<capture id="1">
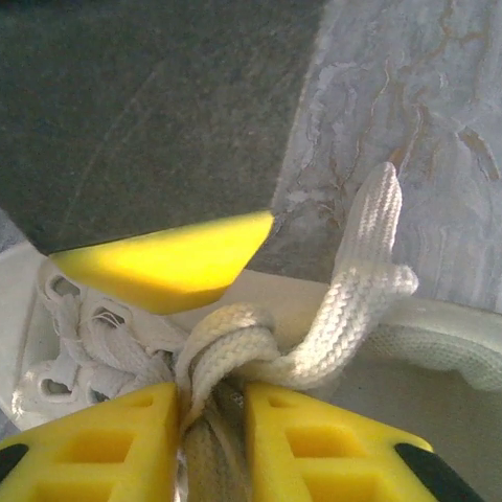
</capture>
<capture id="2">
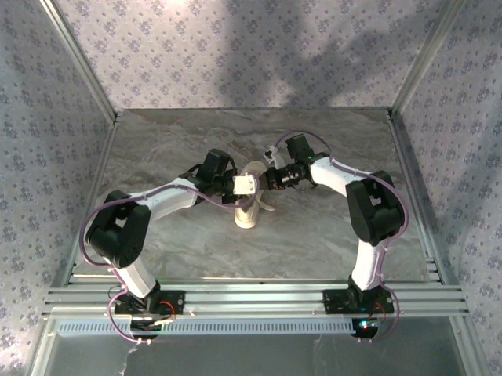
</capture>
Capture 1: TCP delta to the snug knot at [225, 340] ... 0.3 centimeters right, 1.7 centimeters up, 0.2 centimeters forward
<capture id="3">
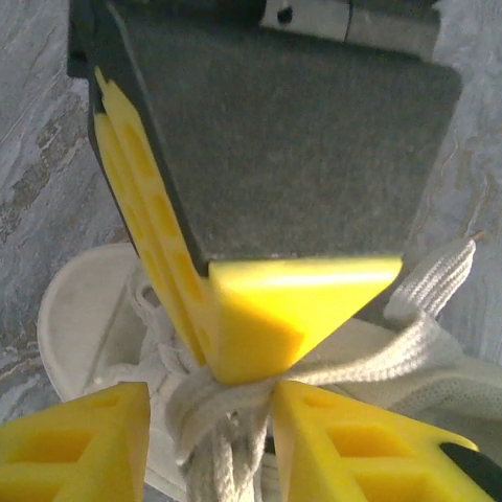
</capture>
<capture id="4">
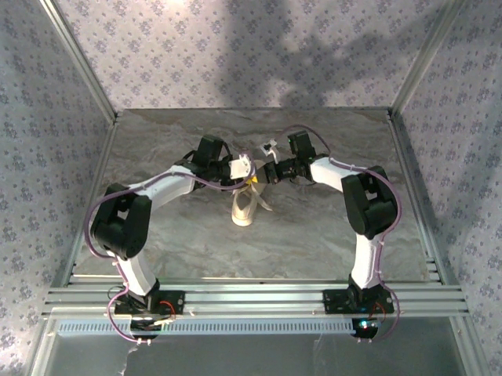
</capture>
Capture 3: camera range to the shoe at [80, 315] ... 17.7 centimeters
